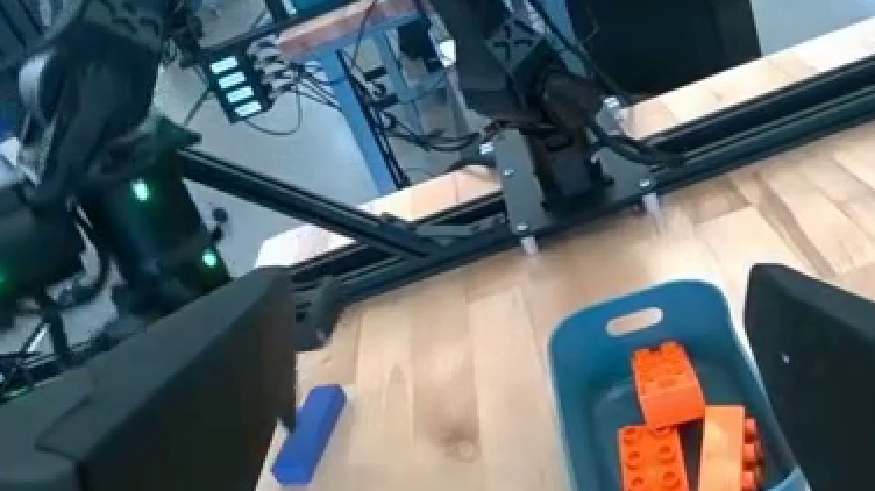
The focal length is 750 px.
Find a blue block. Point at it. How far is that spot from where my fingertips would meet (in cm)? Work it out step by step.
Where the fingertips would meet: pixel (533, 293), depth ≈ 10.9 cm
Blue block: pixel (301, 454), depth ≈ 49.8 cm
Ahead = object depth - fingertip depth = 49.8 - 10.9 = 38.9 cm
Right of the fingertips ≈ -11.7 cm
Down from the fingertips ≈ 17.4 cm
Distance = √(ahead² + right² + down²) = √(38.9² + (-11.7)² + 17.4²) = 44.2 cm
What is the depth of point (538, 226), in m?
0.613
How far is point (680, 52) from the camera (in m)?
2.459
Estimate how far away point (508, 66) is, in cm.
56.9
